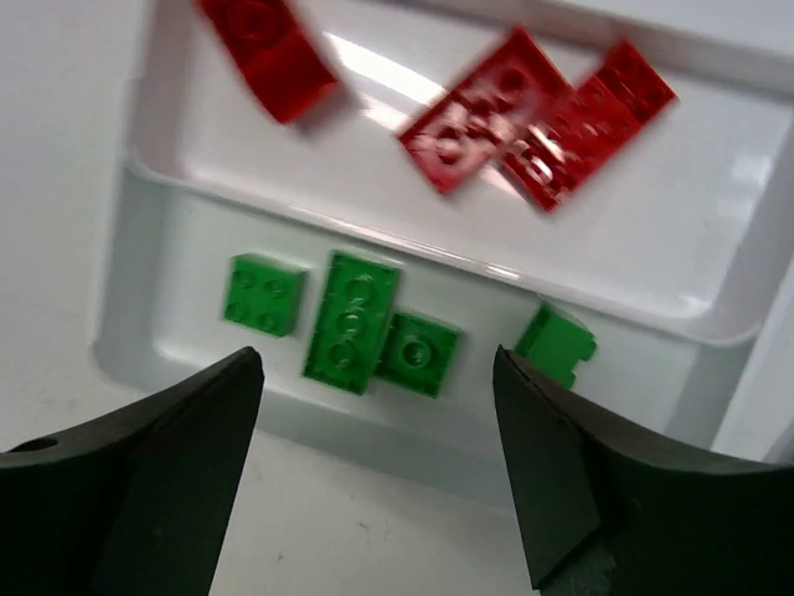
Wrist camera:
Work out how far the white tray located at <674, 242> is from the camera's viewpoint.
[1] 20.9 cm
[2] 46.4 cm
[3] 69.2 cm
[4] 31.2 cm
1
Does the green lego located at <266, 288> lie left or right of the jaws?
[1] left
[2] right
1
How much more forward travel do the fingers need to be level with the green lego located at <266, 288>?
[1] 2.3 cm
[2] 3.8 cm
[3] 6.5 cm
3
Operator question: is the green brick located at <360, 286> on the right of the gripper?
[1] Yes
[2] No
2
